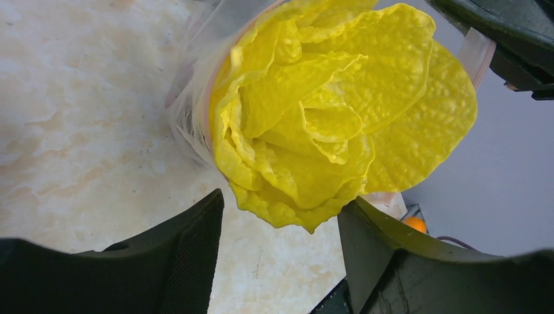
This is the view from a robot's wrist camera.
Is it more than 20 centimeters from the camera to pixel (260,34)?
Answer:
no
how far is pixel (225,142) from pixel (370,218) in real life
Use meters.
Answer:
0.058 meters
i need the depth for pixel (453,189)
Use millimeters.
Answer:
690 millimeters
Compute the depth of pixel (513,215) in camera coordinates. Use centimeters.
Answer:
62.0 centimeters
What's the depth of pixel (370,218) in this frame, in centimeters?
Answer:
10.0 centimeters
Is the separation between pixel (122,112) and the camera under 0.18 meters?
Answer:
no
